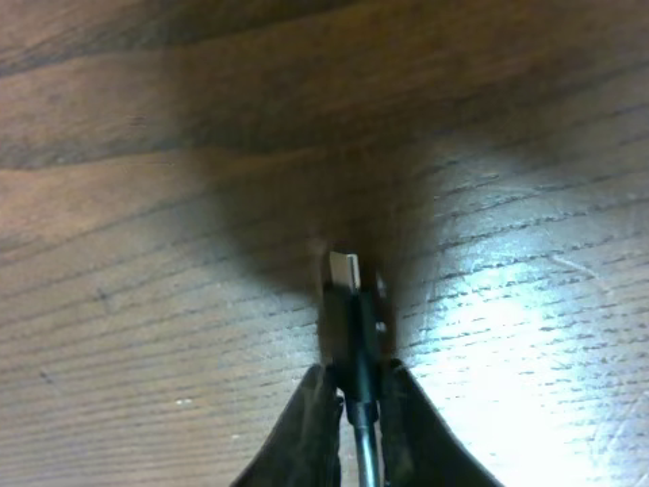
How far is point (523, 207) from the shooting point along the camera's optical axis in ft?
0.25

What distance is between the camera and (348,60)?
0.07 m

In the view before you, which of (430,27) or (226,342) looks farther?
(226,342)

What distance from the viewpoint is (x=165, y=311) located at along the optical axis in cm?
10.2

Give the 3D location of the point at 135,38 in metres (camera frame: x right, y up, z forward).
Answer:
(-0.031, 0.034, 0.073)

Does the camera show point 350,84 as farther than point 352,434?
No

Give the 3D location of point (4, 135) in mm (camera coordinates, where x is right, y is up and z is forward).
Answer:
(-61, 21, 86)

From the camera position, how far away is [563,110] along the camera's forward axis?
2.67 inches

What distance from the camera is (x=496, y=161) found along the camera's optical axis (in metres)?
0.07

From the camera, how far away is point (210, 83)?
7.5 centimetres

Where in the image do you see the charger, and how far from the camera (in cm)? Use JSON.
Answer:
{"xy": [348, 305], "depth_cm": 8.8}

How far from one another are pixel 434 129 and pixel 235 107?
0.112ft

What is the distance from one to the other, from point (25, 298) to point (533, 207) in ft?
0.37

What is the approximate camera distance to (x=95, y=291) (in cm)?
10.2

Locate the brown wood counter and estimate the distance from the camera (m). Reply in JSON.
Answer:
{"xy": [116, 202], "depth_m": 0.089}

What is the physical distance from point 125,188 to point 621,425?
0.12m

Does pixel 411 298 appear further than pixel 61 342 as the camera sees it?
No

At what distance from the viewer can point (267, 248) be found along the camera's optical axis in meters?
0.09
